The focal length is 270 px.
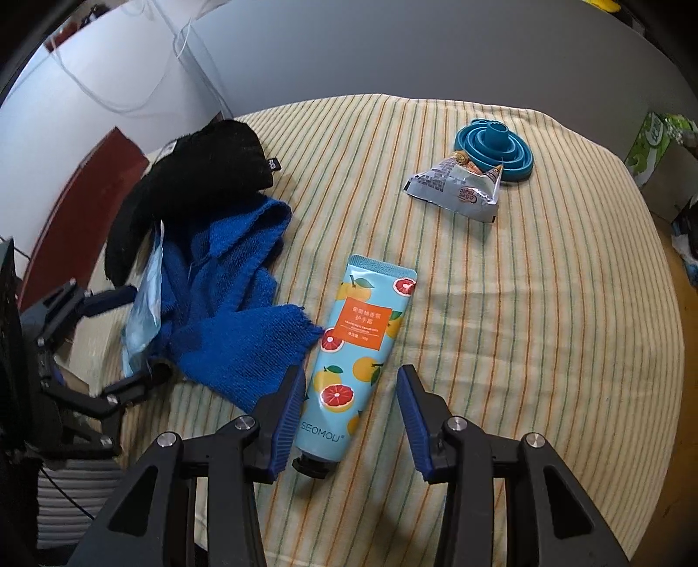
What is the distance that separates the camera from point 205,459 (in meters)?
0.062

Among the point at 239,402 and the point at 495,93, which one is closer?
the point at 239,402

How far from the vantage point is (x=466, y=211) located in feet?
0.457

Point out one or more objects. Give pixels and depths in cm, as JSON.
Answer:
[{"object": "glove", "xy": [204, 174], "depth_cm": 14.8}, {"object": "fruit-print hand cream tube", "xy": [361, 349], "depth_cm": 11.9}, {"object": "blue collapsible funnel", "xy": [493, 144], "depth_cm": 14.6}, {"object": "towel", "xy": [230, 305], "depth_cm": 14.1}, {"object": "silver snack packet", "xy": [458, 192], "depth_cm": 13.6}]

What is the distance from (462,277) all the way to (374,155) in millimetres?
111

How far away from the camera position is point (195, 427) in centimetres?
13.1

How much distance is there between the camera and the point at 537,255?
0.412 ft

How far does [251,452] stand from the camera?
0.219 ft

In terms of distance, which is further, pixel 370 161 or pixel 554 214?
pixel 370 161

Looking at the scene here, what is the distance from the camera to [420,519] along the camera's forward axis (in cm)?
9.2

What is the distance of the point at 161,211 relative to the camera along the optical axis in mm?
137

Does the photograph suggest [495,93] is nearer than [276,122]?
No

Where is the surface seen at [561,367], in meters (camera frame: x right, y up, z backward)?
(0.106, -0.033, -0.101)

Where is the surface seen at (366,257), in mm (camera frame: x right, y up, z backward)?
(9, 23, -143)

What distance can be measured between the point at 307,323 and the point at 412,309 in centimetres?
5.2

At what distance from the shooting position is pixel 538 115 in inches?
6.41

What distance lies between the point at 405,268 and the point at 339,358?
5.8cm

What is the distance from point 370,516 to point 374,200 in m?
0.177
